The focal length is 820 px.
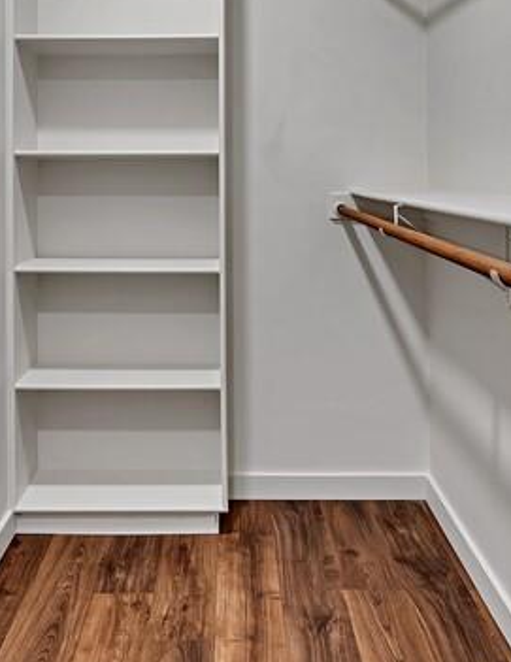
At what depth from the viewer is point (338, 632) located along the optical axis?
2.00 m

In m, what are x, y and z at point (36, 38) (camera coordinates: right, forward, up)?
(-0.64, 2.33, 0.86)

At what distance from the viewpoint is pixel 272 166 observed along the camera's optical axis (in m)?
2.69

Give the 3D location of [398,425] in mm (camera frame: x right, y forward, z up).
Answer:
(482, 2814, -315)

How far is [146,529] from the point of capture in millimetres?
2553

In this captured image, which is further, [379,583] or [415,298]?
[415,298]

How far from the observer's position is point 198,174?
2672 mm

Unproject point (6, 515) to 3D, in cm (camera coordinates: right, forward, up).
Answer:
(-74, 243, -55)

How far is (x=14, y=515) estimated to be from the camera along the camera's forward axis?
250 cm

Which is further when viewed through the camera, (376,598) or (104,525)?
(104,525)

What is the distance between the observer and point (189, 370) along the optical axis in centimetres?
270

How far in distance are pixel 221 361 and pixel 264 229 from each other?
48 cm

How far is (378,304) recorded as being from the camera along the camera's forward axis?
2758mm

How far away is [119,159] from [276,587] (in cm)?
137

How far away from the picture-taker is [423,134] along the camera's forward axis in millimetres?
2709

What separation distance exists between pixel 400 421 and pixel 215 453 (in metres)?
0.63

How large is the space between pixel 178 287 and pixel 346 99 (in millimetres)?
836

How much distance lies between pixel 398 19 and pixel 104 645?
207 centimetres

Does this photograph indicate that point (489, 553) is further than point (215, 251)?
No

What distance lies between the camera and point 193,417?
2.73 m

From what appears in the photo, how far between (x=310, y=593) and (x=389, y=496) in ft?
2.35
